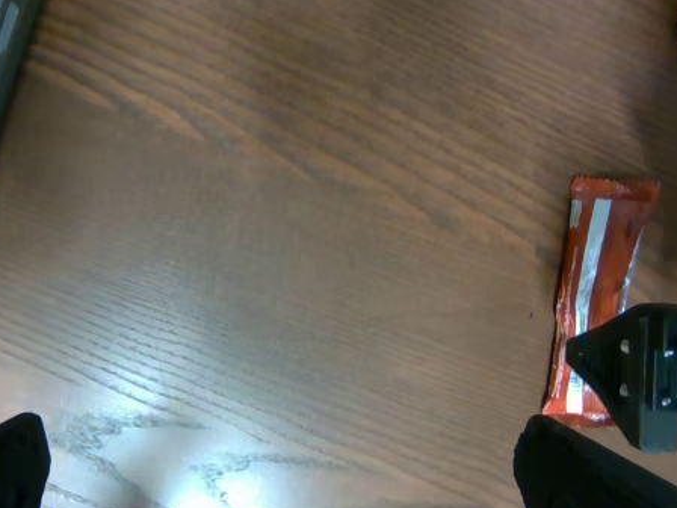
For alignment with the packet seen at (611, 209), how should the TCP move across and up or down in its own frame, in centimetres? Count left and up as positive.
[-23.3, -4.1]
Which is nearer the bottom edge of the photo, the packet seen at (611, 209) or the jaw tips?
the jaw tips
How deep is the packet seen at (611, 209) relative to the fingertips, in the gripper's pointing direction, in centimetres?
25.6
